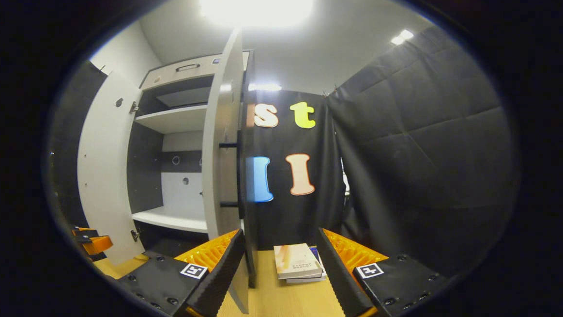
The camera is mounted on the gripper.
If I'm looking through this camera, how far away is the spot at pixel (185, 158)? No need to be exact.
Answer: Its depth is about 0.67 m.
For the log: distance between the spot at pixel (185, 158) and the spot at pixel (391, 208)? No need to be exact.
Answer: Just about 1.12 m.
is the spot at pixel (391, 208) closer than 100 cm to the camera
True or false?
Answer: true
